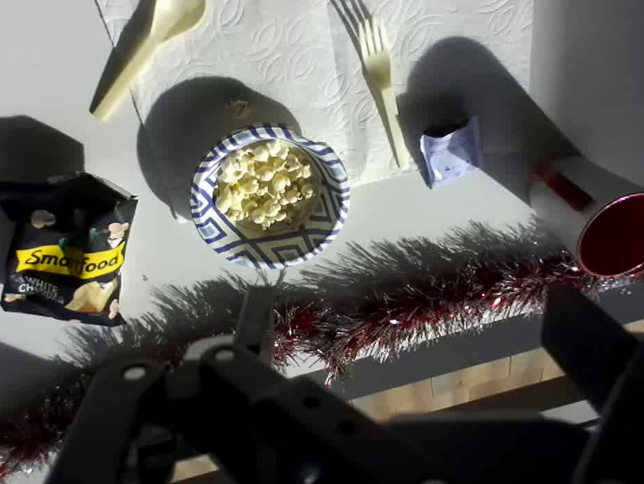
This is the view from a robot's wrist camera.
Q1. The paper towels at pixel 312,70 and the surface at 367,48: distance in cm?
A1. approximately 5.2 cm

Q2. Tell me the distance between the camera and the surface at 367,48. Use cm.
A2. approximately 44.5 cm

Q3. what's the real distance the surface at 535,215 to the surface at 124,229
Use cm.
A3. approximately 43.4 cm

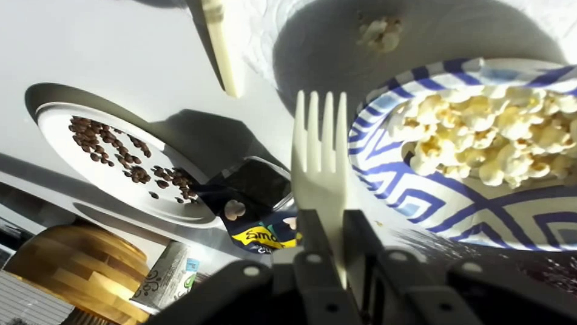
Q4. The pale fork at pixel 320,171 and the surface at 415,181: distance in cm?
A4. approximately 11.7 cm

Q5. Tell me the distance between the camera and the small plate at pixel 426,206. Use cm.
A5. approximately 28.8 cm

Q6. what's the real distance the small plate at pixel 426,206 to the surface at 86,193
Use cm.
A6. approximately 55.5 cm

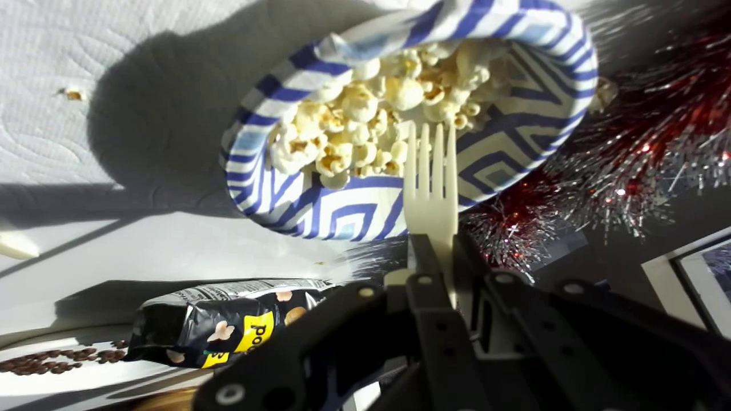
Q7. The surface at 191,330 and the fork at pixel 430,209: distance in cm?
A7. approximately 18.6 cm

Q8. Tell me the distance between the camera and the fork at pixel 430,209. Use cm.
A8. approximately 17.0 cm

Q9. what's the real distance the surface at 590,272 to the surface at 211,98
Use cm.
A9. approximately 46.7 cm

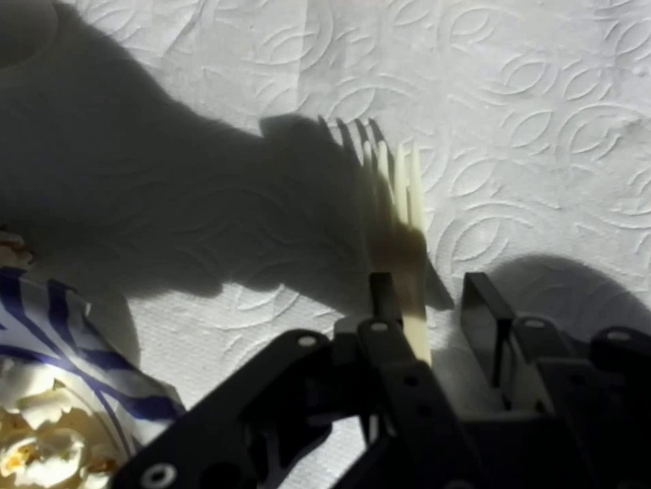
Q10. The surface at 605,198 and the fork at pixel 403,252: distance in cm?
A10. approximately 8.9 cm

Q11. Tell me the distance between the camera and the fork at pixel 403,252. Use cm.
A11. approximately 18.0 cm

Q12. what's the real distance the surface at 384,80 to the surface at 539,419
Use cm.
A12. approximately 15.4 cm

